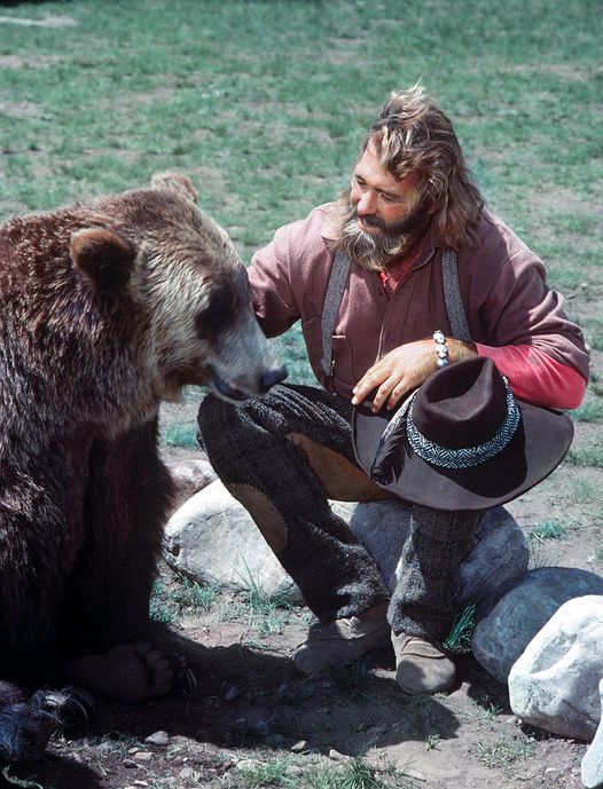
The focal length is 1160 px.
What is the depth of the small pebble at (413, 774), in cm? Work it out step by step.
Edges: (403, 771), (427, 778)
Physical span ≈ 7.4 cm
Apparent span = √((427 - 403)² + (778 - 771)²) = 25 px
Depth = focal length × physical span / apparent span = 1160 × 7.4 / 25 = 343.4 cm
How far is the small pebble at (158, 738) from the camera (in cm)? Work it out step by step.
Edges: (146, 737), (169, 742)
Physical span ≈ 7.4 cm
Apparent span = √((169 - 146)² + (742 - 737)²) = 24 px
Depth = focal length × physical span / apparent span = 1160 × 7.4 / 24 = 357.7 cm
